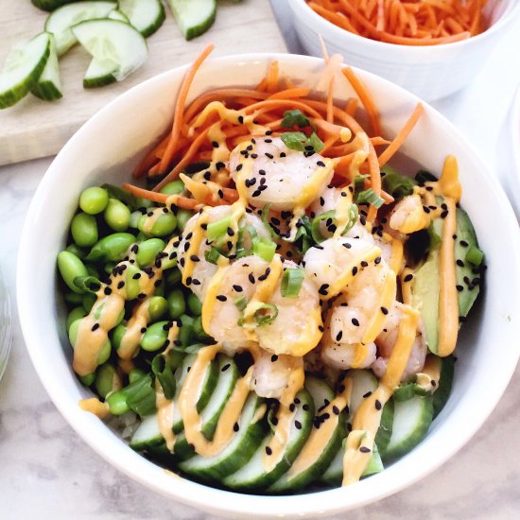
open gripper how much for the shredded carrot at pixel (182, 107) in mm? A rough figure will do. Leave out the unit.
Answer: 3
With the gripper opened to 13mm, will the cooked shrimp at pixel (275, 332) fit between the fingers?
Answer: No.
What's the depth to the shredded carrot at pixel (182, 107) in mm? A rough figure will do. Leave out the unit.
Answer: 399
